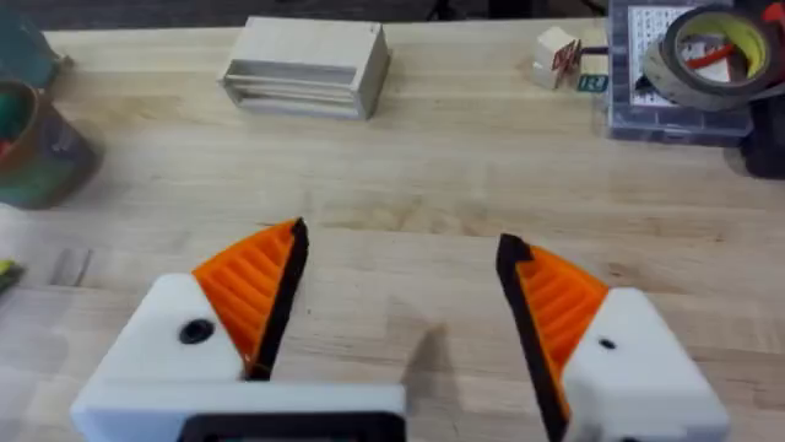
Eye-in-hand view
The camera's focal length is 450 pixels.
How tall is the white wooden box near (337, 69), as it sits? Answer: approximately 54 millimetres
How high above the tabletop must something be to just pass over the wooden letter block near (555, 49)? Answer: approximately 59 millimetres
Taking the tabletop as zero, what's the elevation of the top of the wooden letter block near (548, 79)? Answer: approximately 26 millimetres
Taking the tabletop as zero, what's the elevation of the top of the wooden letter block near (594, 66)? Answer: approximately 30 millimetres
